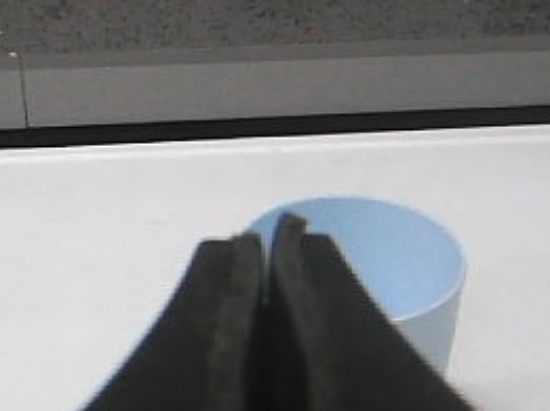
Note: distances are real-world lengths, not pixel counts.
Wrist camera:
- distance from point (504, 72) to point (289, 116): 13 cm
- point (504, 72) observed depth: 60 cm
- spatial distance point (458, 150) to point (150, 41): 18 cm
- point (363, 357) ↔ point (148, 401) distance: 2 cm
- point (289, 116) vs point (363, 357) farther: point (289, 116)
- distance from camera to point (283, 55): 58 cm
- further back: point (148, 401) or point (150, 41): point (150, 41)
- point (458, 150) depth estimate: 58 cm
